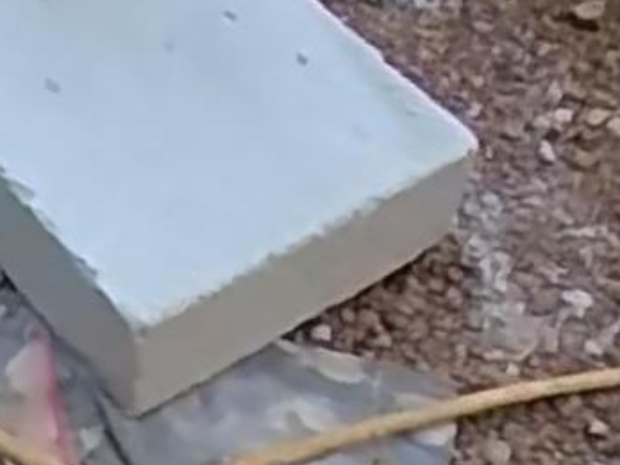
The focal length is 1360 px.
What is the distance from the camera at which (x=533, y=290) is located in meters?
0.71

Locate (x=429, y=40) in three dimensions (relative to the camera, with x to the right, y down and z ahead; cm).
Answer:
(6.7, -11.2, 82.3)

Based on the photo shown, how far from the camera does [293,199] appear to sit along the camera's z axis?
1.961 feet

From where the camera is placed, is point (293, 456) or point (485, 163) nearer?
point (293, 456)

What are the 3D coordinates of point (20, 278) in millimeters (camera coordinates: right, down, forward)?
(-139, 22, 648)

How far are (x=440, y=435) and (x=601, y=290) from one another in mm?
133

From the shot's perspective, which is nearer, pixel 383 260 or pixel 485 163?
pixel 383 260

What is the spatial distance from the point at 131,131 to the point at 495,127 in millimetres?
245

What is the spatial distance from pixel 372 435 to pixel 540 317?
122 millimetres

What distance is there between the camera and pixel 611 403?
0.67 meters

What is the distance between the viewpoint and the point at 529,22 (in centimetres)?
84.2

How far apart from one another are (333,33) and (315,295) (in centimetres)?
13.5

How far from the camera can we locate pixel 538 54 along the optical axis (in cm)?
83.0

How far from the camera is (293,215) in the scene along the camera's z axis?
591 millimetres

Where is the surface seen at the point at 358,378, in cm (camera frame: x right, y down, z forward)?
(2.2, 6.8, 65.2)

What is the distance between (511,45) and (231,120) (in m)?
0.26

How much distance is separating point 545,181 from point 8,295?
300 millimetres

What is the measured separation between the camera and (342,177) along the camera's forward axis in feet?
2.02

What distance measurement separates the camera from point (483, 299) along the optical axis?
0.70 metres

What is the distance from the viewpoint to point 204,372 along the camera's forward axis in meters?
0.62
